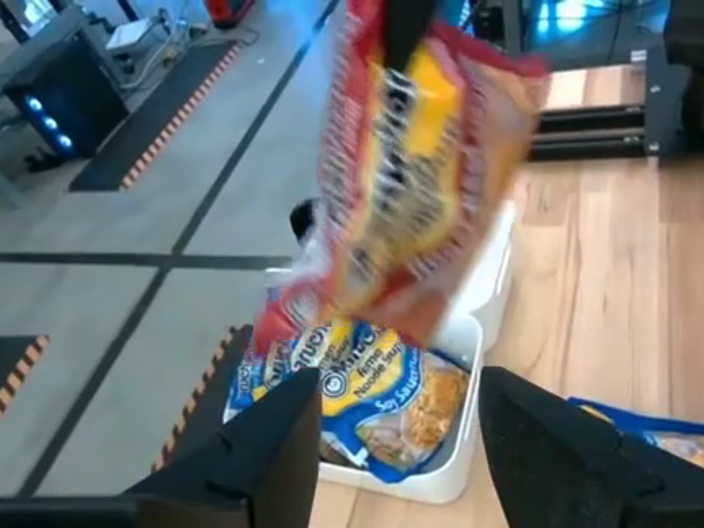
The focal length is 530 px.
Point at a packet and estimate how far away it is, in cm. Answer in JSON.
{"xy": [436, 103], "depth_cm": 19.2}
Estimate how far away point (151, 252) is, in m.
2.34
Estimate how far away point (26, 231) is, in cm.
287.9
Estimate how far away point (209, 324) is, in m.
1.92
